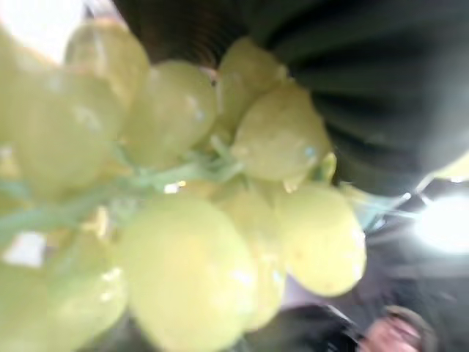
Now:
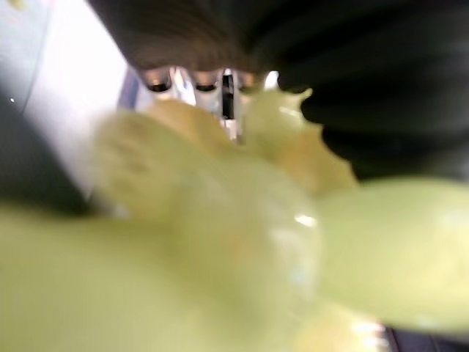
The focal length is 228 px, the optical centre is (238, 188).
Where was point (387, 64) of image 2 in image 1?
on the gripper
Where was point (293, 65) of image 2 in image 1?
on the gripper
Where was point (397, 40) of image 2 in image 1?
on the gripper
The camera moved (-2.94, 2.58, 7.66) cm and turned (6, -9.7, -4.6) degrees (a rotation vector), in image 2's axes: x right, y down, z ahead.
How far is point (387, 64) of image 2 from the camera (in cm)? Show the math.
Match in image 1: it moves with the camera, so can't triangulate
Estimated depth ~ 4.8 cm
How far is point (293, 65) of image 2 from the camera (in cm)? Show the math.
Match in image 1: it moves with the camera, so can't triangulate
Estimated depth ~ 6.0 cm
